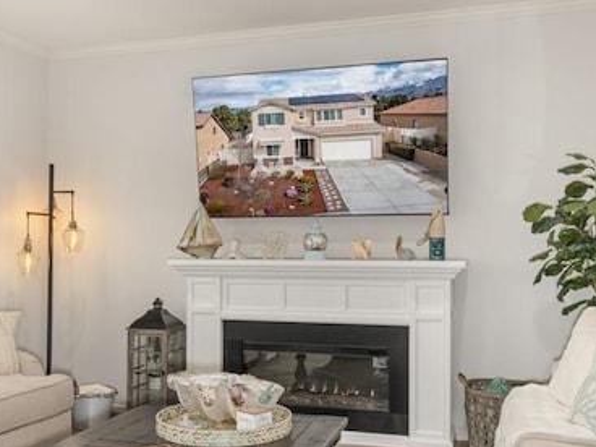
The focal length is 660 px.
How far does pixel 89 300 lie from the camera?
4.86 m

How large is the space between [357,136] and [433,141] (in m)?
0.47

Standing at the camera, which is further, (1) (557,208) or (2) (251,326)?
(2) (251,326)

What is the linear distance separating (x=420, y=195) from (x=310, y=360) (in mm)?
1266

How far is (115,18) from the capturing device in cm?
432

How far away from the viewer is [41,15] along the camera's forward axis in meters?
4.26

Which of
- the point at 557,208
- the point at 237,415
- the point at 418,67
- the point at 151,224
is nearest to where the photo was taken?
the point at 237,415

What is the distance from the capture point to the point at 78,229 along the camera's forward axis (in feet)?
15.8

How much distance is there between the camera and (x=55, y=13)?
4238 mm

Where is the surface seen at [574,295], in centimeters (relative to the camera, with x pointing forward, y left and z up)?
(394, -166, -44)

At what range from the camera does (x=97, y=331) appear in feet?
15.9

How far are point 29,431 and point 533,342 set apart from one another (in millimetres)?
2919

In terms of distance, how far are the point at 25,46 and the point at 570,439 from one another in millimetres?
4347

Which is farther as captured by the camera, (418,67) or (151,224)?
(151,224)

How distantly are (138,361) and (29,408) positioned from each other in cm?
113

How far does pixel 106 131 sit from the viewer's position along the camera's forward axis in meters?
4.90

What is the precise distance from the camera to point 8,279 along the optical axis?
4595mm

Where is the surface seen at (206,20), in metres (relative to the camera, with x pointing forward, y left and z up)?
(4.35, 0.59, 1.31)

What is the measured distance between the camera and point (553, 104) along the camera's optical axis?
4027 millimetres

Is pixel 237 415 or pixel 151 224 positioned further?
pixel 151 224

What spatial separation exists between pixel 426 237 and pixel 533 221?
73 centimetres

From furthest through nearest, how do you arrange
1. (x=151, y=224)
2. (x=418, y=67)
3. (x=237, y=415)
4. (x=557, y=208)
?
(x=151, y=224) → (x=418, y=67) → (x=557, y=208) → (x=237, y=415)

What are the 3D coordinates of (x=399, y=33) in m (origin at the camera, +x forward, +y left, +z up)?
(4.31, -0.65, 1.22)
